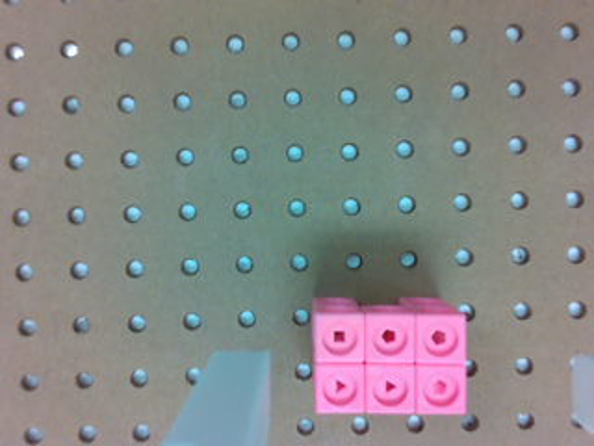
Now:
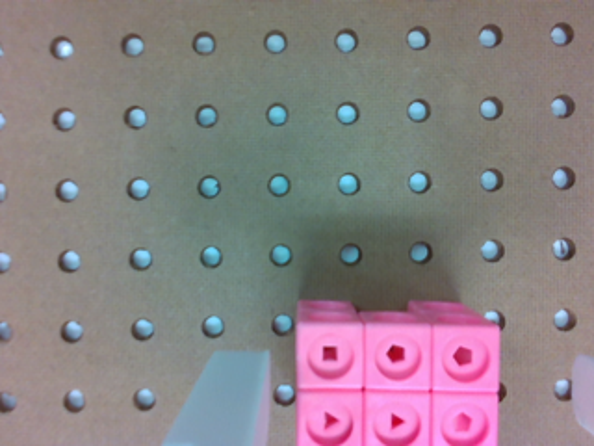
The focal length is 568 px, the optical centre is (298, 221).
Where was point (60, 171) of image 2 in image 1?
[127, 199]
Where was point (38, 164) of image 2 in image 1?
[109, 194]
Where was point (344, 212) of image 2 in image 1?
[348, 229]
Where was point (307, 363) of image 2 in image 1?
[322, 343]
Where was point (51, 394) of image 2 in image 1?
[120, 373]
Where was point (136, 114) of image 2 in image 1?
[185, 154]
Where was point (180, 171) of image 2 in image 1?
[220, 198]
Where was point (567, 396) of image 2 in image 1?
[526, 371]
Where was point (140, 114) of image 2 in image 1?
[188, 154]
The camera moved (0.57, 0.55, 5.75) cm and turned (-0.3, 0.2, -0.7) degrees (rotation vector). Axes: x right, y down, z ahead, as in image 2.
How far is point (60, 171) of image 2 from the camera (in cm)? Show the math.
Same point in image 1: (127, 199)
Lens distortion: small
With the camera's turn undone = (127, 199) rotated by (0.3, -0.2, 0.7) degrees = (125, 194)
Parallax in x = 125 - 60 = 65 px
Pixels from centre = 125 - 298 = -173 px
Depth = (focal length * move right - pixels from centre * move ahead) / parallax = (568 * 0.57 - (-173) * 5.75) / 65 = (323.76 - (-994.75)) / 65 = 1318.51 / 65 = 20.3 cm
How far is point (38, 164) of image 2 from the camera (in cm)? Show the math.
Same point in image 1: (109, 194)
Lens distortion: small
With the camera's turn undone = (109, 194) rotated by (0.3, -0.2, 0.7) degrees = (107, 189)
Parallax in x = 107 - 38 = 69 px
Pixels from centre = 107 - 298 = -191 px
Depth = (focal length * move right - pixels from centre * move ahead) / parallax = (568 * 0.57 - (-191) * 5.75) / 69 = (323.76 - (-1098.25)) / 69 = 1422.01 / 69 = 20.6 cm
